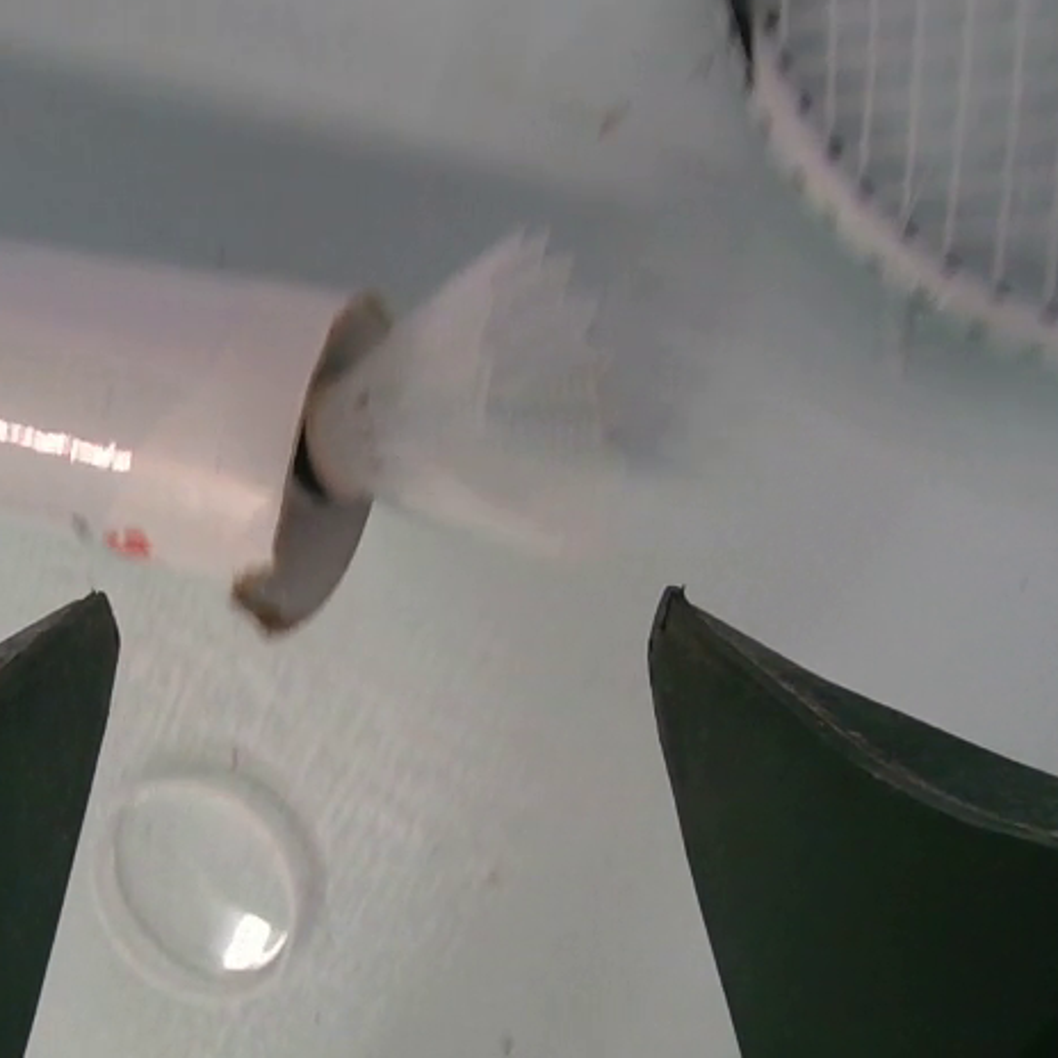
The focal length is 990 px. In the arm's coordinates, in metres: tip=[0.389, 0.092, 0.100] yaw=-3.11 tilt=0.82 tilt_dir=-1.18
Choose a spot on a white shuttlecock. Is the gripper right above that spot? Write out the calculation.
White shuttlecock: at (457, 425)
Spot straight below the gripper: (512, 536)
Gap right in the image ~ 0.000 m
Gap up in the image ~ 0.028 m
Image right, in the arm's axes = (cos(yaw), sin(yaw)) = (cos(-3.11), sin(-3.11)) = (-1.000, -0.032)
Image up, in the arm's axes = (-sin(yaw), cos(yaw)) = (0.032, -1.000)
Move = gap right * image right + gap up * image up = 0.000 * (-1.000, -0.032) + 0.028 * (0.032, -1.000) = (0.001, -0.028) m
Target = tip + move = (0.389, 0.092) + (0.001, -0.028) = (0.390, 0.064) m
Distance to move = sqrt(0.001**2 + (-0.028)**2) = 0.028 m
Lined up (within 0.02 m)? 0.028 >= 0.02, so no
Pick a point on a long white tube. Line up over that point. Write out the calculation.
Long white tube: at (76, 386)
Spot straight below the gripper: (512, 536)
Gap right in the image ~ -0.069 m
Gap up in the image ~ 0.035 m
Image right, in the arm's axes = (cos(yaw), sin(yaw)) = (cos(-3.11), sin(-3.11)) = (-1.000, -0.032)
Image up, in the arm's axes = (-sin(yaw), cos(yaw)) = (0.032, -1.000)
Move = gap right * image right + gap up * image up = -0.069 * (-1.000, -0.032) + 0.035 * (0.032, -1.000) = (0.070, -0.033) m
Target = tip + move = (0.389, 0.092) + (0.070, -0.033) = (0.459, 0.059) m
Distance to move = sqrt(0.070**2 + (-0.033)**2) = 0.077 m
Lined up before the move (within 0.02 m)? 0.077 >= 0.02, so no
